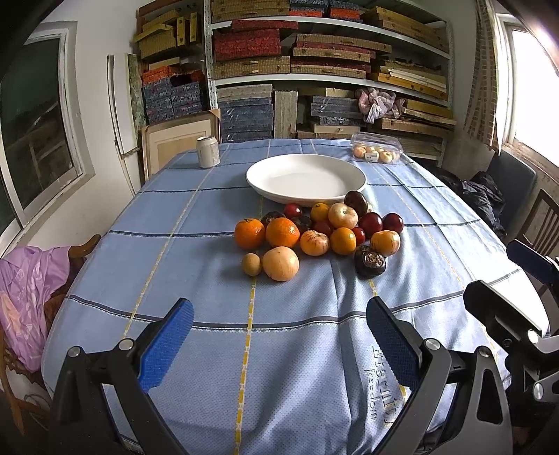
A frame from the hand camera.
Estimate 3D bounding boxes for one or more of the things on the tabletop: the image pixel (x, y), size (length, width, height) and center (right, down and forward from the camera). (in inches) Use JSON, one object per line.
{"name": "beige round fruit", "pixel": [281, 264], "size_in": [1.7, 1.3, 1.2], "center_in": [0.1, 1.9, 10.4]}
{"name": "beige round fruit", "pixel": [251, 263], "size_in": [0.9, 0.7, 0.9], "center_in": [-1.3, 2.0, 10.6]}
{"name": "beige round fruit", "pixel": [313, 243], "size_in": [1.5, 1.0, 1.2], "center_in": [1.9, 1.0, 11.5]}

